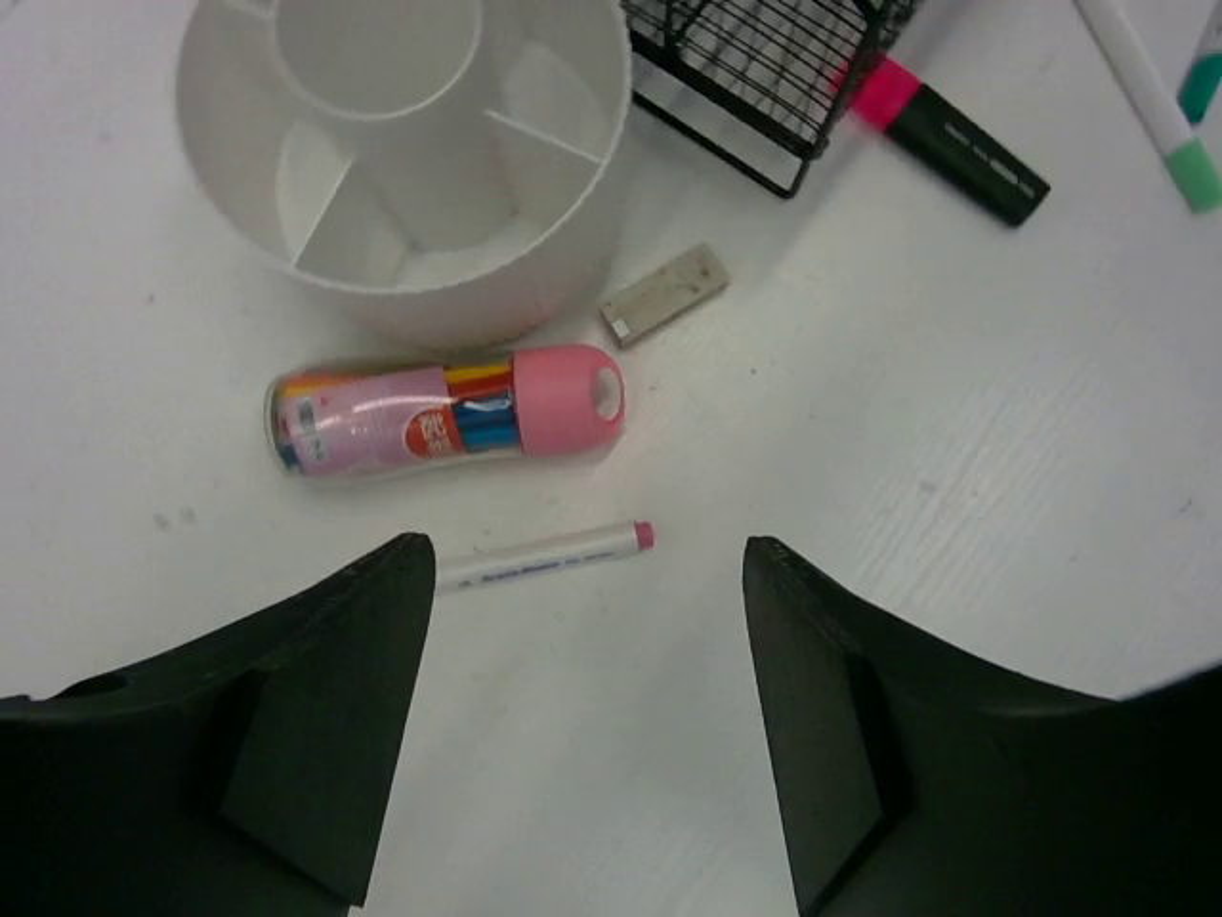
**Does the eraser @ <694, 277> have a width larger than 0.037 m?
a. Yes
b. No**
b. No

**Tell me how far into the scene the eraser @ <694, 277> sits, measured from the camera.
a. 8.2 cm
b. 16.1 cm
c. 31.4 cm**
c. 31.4 cm

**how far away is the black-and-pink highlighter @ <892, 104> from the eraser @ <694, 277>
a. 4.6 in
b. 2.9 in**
a. 4.6 in

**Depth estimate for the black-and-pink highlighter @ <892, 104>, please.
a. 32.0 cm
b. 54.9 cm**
a. 32.0 cm

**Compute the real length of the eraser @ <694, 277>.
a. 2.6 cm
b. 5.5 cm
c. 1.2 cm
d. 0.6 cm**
b. 5.5 cm

